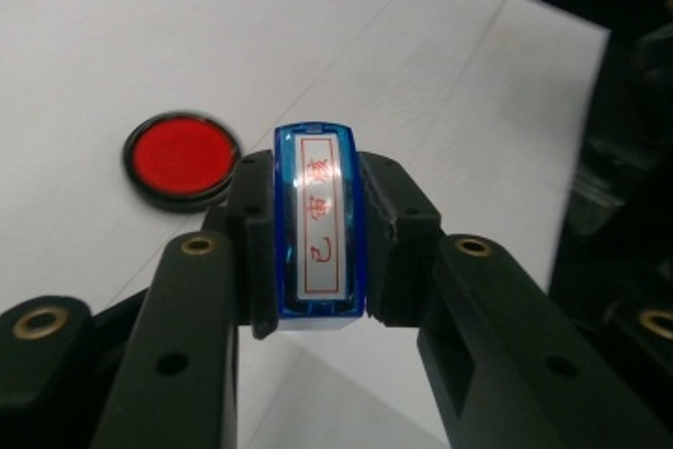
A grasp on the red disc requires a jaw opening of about 5.6 cm.
